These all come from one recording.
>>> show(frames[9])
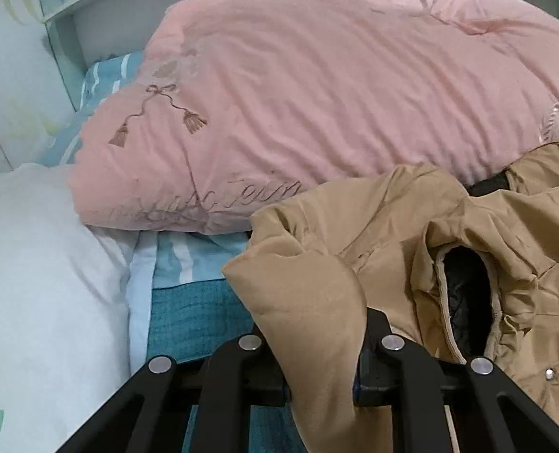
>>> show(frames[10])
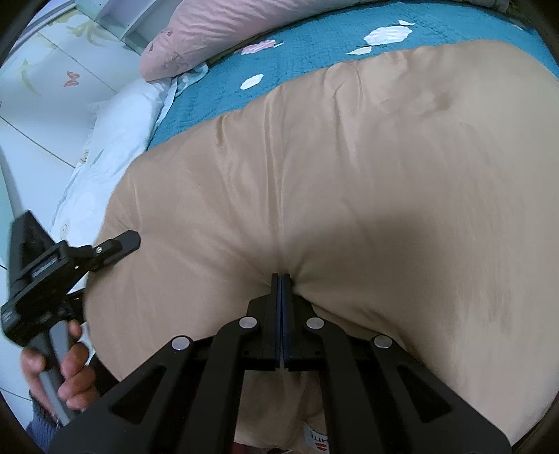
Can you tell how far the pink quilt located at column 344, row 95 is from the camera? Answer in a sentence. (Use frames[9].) Measured from the camera, the pink quilt located at column 344, row 95 is 9.1 in away.
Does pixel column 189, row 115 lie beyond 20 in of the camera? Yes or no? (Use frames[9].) No.
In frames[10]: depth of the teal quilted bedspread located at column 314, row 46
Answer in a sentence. The distance between the lens and the teal quilted bedspread located at column 314, row 46 is 9.9 in.
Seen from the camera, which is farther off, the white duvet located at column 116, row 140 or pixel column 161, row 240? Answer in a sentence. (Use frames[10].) Between the white duvet located at column 116, row 140 and pixel column 161, row 240, the one lying at greater depth is the white duvet located at column 116, row 140.
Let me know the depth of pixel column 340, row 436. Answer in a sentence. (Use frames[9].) The distance between the lens and pixel column 340, row 436 is 2.6 in.
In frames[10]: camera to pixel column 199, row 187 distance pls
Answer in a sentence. From where the picture was taken, pixel column 199, row 187 is about 5.3 in away.
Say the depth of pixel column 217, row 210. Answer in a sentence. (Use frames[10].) Looking through the camera, pixel column 217, row 210 is about 4.9 in away.
